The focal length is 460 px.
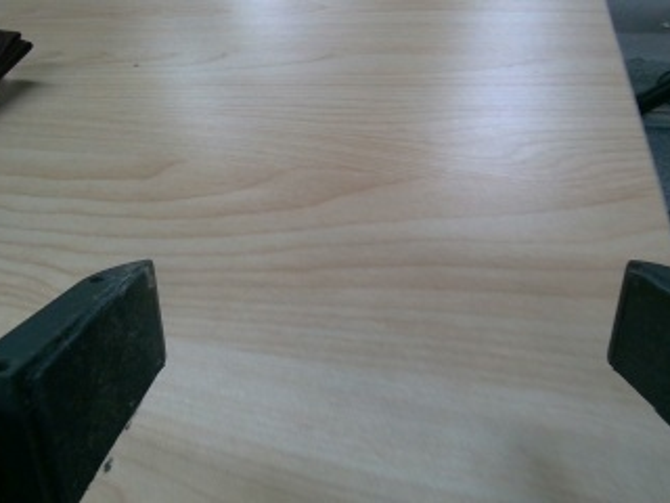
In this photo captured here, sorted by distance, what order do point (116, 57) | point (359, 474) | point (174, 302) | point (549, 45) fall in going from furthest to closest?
point (116, 57), point (549, 45), point (174, 302), point (359, 474)

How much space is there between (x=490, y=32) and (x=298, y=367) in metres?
0.214

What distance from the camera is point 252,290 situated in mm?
158

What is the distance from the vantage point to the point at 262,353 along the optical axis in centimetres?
14.2

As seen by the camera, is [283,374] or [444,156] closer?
[283,374]

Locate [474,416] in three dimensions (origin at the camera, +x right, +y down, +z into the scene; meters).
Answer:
(0.038, 0.045, 0.122)

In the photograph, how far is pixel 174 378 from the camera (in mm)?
141

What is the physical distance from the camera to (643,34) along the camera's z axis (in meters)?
0.874

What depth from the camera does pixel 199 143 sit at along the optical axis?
0.216m

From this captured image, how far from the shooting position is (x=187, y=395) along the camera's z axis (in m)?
0.137

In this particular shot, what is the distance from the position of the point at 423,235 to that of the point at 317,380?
6.4cm

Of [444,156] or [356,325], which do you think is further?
[444,156]

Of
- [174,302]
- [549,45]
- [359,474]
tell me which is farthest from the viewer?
[549,45]

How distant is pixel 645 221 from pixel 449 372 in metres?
0.091

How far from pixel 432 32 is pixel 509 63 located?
54mm

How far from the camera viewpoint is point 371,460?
11.9cm

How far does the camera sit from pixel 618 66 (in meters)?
0.213

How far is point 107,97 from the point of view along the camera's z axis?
10.00 inches

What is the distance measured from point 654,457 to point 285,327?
10.5cm

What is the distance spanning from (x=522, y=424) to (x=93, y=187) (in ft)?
0.636

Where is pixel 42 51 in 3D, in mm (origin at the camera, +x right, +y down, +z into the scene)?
(-192, -132, 303)

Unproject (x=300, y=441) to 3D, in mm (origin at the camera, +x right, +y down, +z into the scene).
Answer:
(-9, 52, 124)
